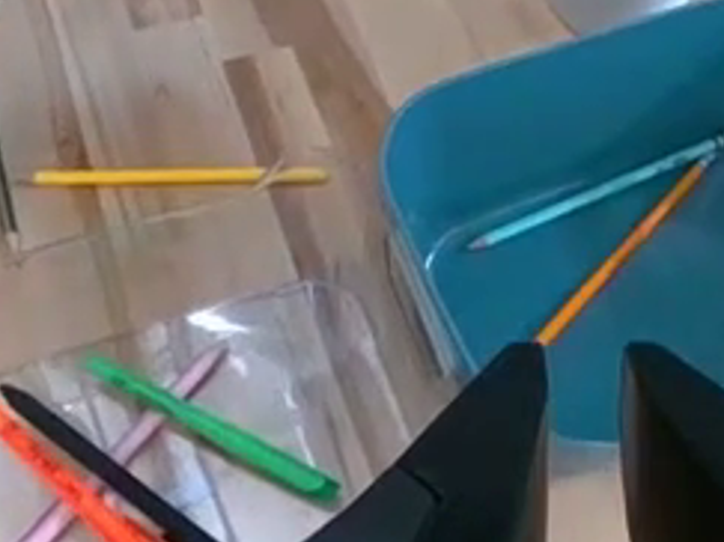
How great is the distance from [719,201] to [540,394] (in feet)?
1.683

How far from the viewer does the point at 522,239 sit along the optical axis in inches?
21.58

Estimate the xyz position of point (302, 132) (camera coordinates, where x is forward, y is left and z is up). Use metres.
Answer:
(0.582, 0.033, 0.083)

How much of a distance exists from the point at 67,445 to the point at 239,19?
0.929ft

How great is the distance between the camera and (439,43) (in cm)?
61.3

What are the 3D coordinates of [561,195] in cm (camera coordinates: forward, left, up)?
(55.8, -11.8, 4.5)

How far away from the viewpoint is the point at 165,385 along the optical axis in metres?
0.511

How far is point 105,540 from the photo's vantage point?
18.68 inches

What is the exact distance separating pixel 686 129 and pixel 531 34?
123mm

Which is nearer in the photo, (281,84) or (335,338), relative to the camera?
(335,338)

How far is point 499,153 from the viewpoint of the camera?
0.511 meters

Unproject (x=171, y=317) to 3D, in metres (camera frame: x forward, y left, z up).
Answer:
(0.528, 0.097, -0.023)

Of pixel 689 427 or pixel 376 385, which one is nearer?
pixel 689 427

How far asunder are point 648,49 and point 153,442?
31.9 centimetres

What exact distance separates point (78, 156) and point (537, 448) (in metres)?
0.532

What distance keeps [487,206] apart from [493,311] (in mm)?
61

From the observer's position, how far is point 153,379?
1.679 ft

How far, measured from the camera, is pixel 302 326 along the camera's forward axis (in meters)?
0.526

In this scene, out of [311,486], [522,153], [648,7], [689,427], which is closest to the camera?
[689,427]

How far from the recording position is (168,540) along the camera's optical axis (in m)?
0.475

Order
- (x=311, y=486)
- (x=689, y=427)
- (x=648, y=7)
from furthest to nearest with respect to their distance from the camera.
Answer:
(x=648, y=7) → (x=311, y=486) → (x=689, y=427)

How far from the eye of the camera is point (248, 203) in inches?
22.03

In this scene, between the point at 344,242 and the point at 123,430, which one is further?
the point at 344,242
